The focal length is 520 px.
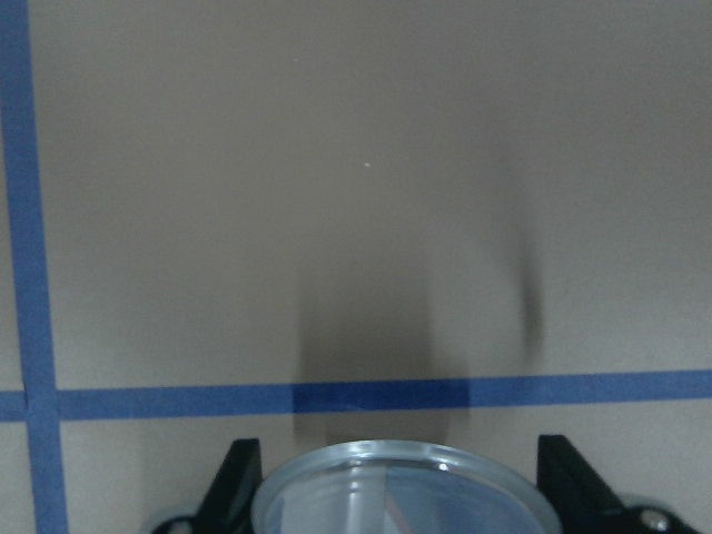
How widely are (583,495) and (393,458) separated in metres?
0.057

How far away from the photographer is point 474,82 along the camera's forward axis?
0.534 feet

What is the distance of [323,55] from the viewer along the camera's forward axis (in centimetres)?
16.0

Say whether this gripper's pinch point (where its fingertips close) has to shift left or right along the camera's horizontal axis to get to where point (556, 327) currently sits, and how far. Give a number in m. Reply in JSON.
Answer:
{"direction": "right", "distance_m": 0.054}

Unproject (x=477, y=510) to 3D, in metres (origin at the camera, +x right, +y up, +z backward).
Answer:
(0.036, -0.071, -0.152)

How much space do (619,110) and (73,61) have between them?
17.1cm

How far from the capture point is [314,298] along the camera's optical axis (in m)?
0.165

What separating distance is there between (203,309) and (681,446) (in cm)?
16.7

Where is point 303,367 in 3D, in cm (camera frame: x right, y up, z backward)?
(-1.8, -3.2, -16.7)

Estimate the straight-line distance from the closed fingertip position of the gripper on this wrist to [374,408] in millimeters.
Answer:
16

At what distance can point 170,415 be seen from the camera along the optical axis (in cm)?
16.6

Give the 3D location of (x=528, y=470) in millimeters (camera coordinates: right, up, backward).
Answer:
(58, -68, -174)

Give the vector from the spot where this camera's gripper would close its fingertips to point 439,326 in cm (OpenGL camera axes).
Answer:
(1.5, 3.9, -0.8)

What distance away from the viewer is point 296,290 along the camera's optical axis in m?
0.165

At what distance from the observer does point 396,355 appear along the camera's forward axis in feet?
0.552

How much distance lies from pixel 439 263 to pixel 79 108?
0.121 m

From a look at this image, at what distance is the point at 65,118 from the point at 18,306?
6.0 centimetres

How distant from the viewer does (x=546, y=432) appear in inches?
6.81

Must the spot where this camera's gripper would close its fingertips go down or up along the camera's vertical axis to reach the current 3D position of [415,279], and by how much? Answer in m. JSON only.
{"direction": "up", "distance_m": 0.054}

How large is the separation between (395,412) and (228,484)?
64 mm

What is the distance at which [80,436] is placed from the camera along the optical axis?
6.47 inches

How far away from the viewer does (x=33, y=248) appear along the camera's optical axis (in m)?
0.159
